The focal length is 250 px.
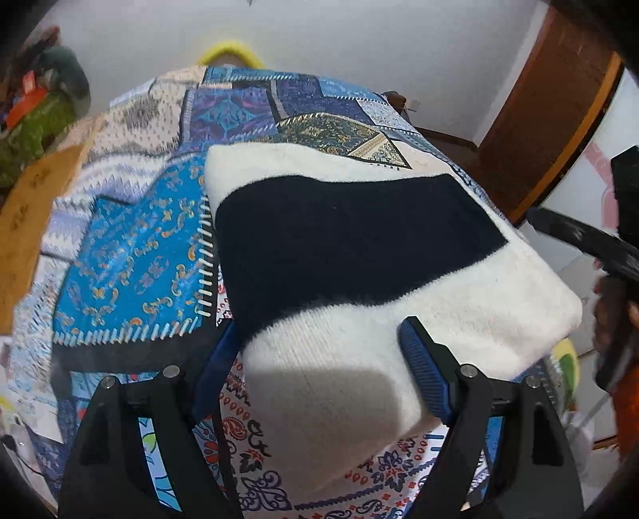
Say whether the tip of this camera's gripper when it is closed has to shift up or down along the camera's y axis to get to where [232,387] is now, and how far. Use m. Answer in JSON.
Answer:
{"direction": "down", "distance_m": 0.046}

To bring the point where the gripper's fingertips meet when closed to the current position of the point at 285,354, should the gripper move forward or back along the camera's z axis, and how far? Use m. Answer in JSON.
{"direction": "back", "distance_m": 0.037}

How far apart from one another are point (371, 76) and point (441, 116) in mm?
764

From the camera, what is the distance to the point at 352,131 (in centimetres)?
33.1

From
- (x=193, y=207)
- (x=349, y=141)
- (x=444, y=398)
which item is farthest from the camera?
(x=349, y=141)

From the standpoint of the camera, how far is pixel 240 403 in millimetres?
125

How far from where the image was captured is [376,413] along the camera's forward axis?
8.3 centimetres

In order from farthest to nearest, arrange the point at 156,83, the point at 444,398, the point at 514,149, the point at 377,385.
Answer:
the point at 514,149 > the point at 156,83 > the point at 377,385 > the point at 444,398

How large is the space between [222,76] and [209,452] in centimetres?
72.6

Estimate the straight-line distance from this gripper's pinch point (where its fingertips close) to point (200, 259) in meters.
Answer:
0.130

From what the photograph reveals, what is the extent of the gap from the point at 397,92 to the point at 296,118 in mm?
1402

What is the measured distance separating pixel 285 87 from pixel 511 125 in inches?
79.40

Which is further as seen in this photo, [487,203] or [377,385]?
[487,203]

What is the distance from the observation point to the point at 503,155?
1542 millimetres

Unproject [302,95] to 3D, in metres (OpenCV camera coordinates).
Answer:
(-0.044, -0.393, 0.502)

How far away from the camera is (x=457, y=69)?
3.908 feet

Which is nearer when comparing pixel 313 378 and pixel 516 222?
pixel 313 378

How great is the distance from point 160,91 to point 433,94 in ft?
5.858

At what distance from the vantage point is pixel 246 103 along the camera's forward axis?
440 millimetres

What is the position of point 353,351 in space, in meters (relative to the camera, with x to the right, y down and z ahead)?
(0.014, 0.039, 0.096)

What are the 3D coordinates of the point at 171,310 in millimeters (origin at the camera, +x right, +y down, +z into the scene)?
(-122, 44, 173)

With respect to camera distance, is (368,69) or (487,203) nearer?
(487,203)

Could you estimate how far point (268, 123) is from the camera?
0.383 m

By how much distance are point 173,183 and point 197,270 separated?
0.136 metres

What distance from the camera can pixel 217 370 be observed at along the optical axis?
0.082 meters

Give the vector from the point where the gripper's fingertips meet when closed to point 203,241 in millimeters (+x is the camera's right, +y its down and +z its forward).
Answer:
(-107, -49, 77)

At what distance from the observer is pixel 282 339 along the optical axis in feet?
0.319
